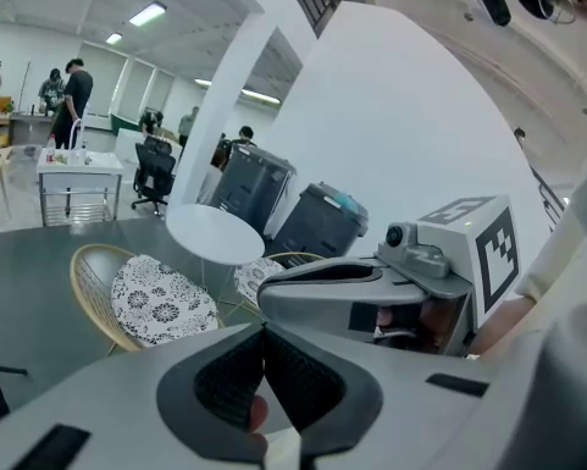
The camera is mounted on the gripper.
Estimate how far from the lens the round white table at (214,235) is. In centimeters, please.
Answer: ~78.7 cm
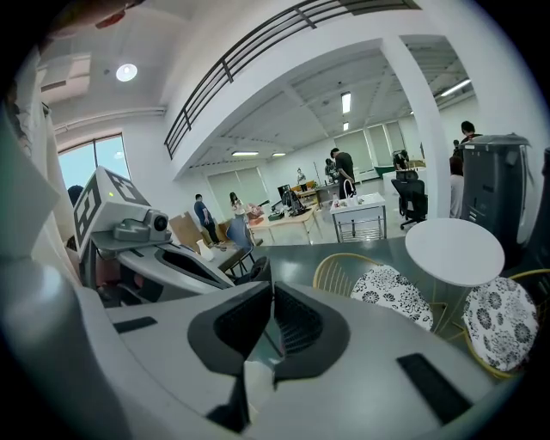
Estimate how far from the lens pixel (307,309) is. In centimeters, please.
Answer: ~6.6 cm
